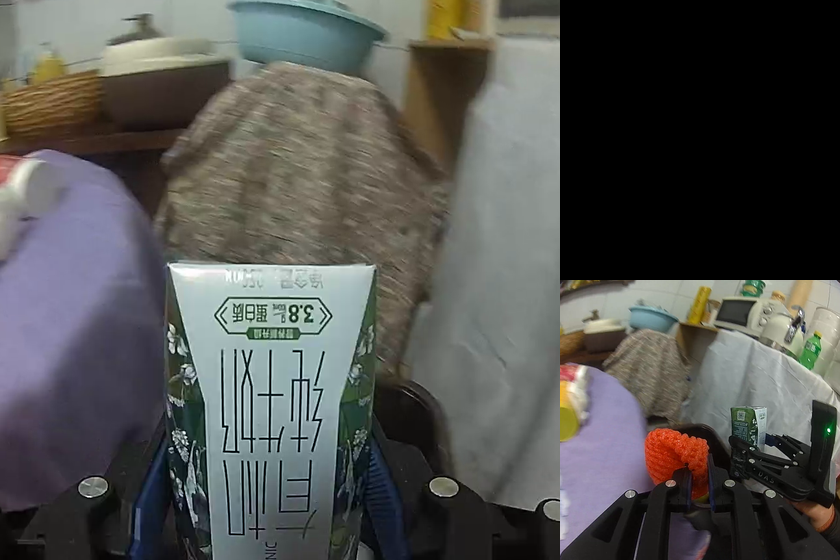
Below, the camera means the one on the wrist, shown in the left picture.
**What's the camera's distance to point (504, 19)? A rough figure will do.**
56cm

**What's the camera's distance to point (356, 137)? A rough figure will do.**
70cm

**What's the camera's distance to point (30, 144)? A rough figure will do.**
77cm

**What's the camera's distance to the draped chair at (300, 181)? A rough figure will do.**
74cm

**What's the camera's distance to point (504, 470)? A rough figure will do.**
33cm

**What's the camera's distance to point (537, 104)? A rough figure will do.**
33cm

